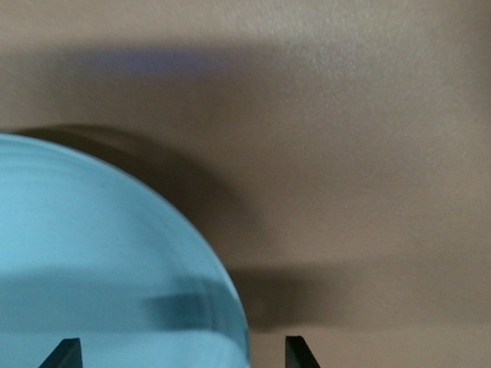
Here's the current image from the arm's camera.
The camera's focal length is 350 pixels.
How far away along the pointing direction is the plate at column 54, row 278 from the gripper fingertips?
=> 0.6 cm
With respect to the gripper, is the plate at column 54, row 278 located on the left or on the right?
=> left
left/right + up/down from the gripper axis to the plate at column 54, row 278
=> left: 6.3 cm and up: 2.9 cm
